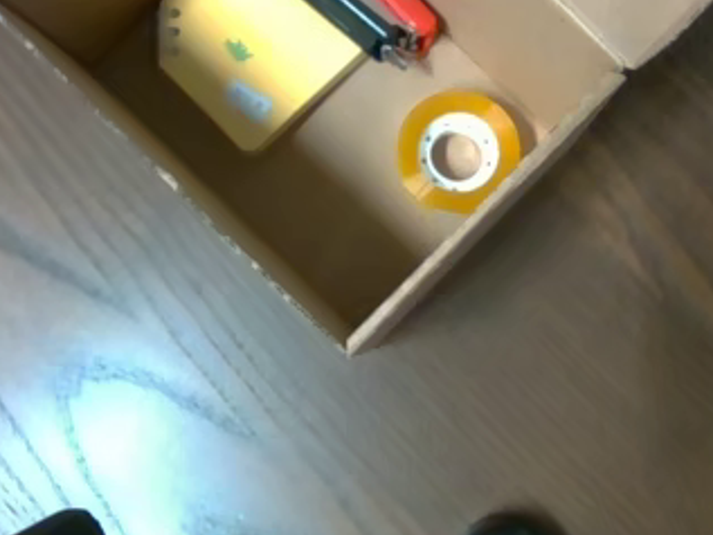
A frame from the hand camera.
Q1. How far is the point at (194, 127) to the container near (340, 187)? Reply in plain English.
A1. Close to 7 cm.

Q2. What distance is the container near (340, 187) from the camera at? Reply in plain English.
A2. It's 34 cm away.

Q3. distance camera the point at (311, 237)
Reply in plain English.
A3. I'd estimate 34 cm.

